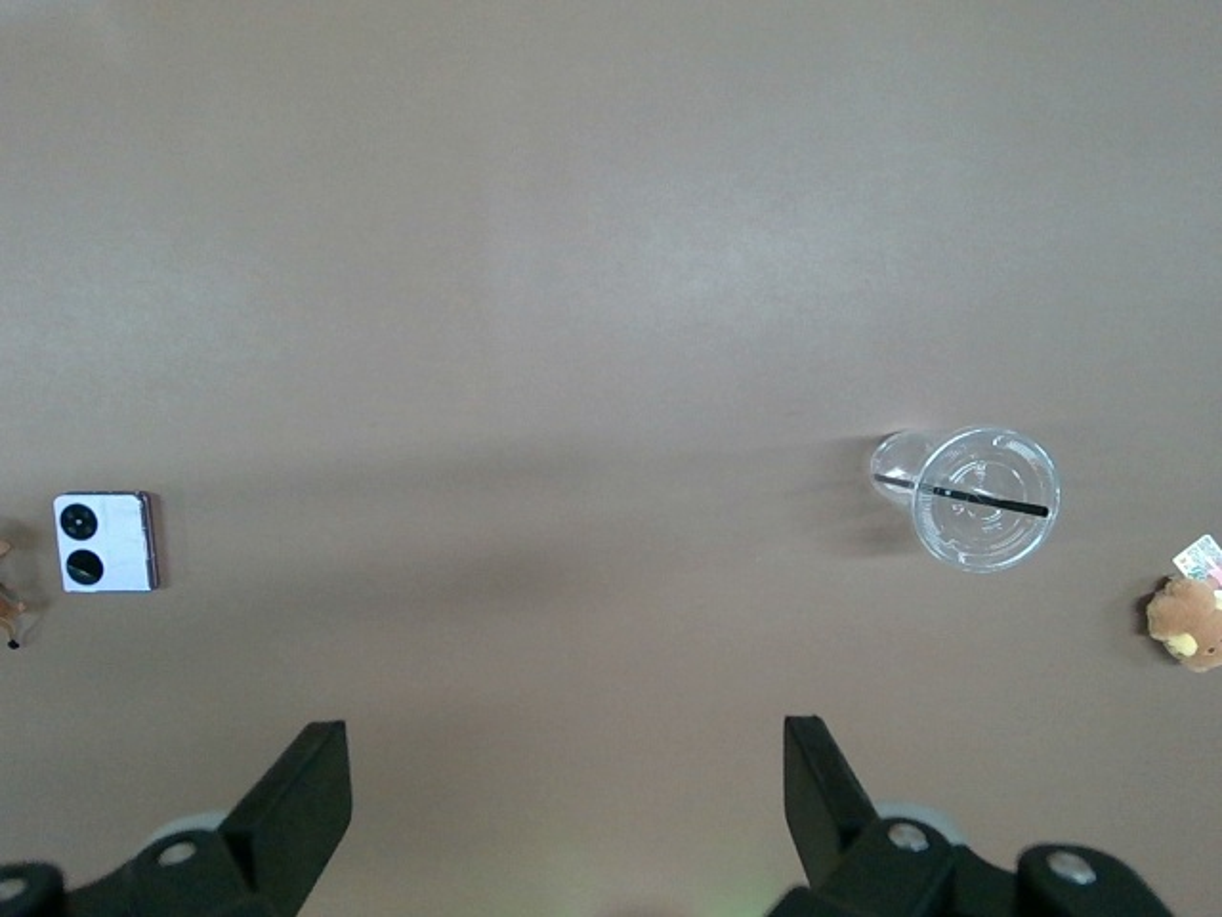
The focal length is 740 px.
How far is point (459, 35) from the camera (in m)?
0.572
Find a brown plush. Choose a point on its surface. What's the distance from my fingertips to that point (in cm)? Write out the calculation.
Where the fingertips would meet: pixel (566, 730), depth: about 16.4 cm
Brown plush: pixel (1186, 610), depth: about 62.2 cm
Ahead = object depth - fingertip depth = 62.2 - 16.4 = 45.8 cm
Right of the fingertips: about 49.6 cm
Down from the fingertips: about 6.7 cm
Total distance = sqrt(ahead^2 + right^2 + down^2) = sqrt(45.8^2 + 49.6^2 + 6.7^2) = 67.8 cm
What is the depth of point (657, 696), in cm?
65.6
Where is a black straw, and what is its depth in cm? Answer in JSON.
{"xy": [884, 478], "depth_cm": 61.2}
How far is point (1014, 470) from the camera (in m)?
0.499
